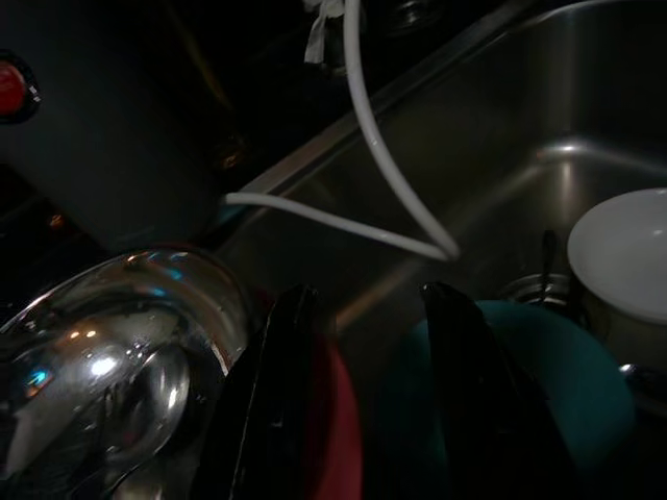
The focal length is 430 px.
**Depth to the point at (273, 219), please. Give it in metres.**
0.379 metres.

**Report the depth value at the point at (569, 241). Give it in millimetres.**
424 millimetres.

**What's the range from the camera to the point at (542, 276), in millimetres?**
454 millimetres.

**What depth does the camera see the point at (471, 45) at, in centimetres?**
42.4 centimetres.

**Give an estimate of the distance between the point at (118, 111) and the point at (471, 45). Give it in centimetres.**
33.7 centimetres.

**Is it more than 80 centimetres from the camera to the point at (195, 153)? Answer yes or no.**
No.

